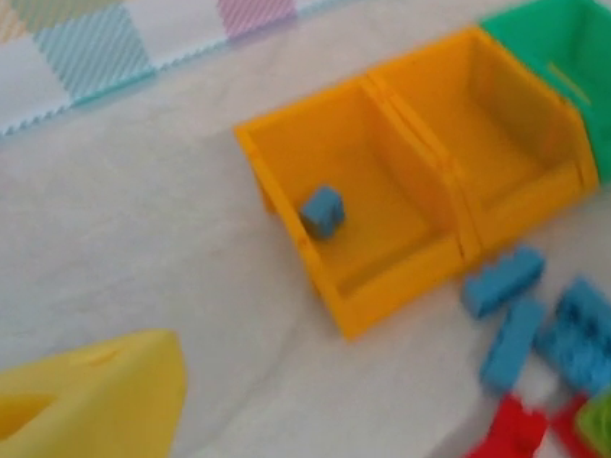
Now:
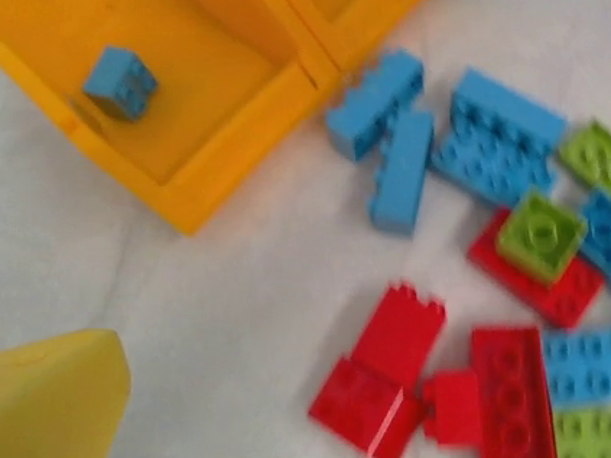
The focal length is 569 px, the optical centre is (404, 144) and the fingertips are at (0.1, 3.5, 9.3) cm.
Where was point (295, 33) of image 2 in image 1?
[459, 215]
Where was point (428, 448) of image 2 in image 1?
out of view
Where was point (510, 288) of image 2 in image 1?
out of view
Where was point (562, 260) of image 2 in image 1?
out of view
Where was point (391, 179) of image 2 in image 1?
[504, 346]
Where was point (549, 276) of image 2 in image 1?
out of view
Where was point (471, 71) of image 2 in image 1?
[580, 278]
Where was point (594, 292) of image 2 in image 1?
out of view
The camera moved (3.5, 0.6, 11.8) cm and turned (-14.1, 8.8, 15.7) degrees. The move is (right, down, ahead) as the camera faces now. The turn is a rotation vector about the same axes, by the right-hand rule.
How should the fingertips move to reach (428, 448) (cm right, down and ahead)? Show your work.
Same point in image 1: out of view, so can't triangulate
Depth: about 26.6 cm
Right of the camera = (x - centre x) * depth / focal length = (428 - 404) * 26.6 / 569 = 1.1 cm
Down from the camera = (y - centre y) * depth / focal length = (448 - 144) * 26.6 / 569 = 14.2 cm
Offset = (right, down, depth) - fingertips = (1.1, 14.2, 26.6) - (0.1, 3.5, 9.3) = (1.0, 10.7, 17.3) cm
Between the fingers? no
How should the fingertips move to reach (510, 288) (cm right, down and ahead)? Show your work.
Same point in image 1: out of view, so can't triangulate
Depth: about 28.3 cm
Right of the camera = (x - centre x) * depth / focal length = (510 - 404) * 28.3 / 569 = 5.3 cm
Down from the camera = (y - centre y) * depth / focal length = (288 - 144) * 28.3 / 569 = 7.2 cm
Offset = (right, down, depth) - fingertips = (5.3, 7.2, 28.3) - (0.1, 3.5, 9.3) = (5.2, 3.7, 19.0) cm
Between the fingers? no
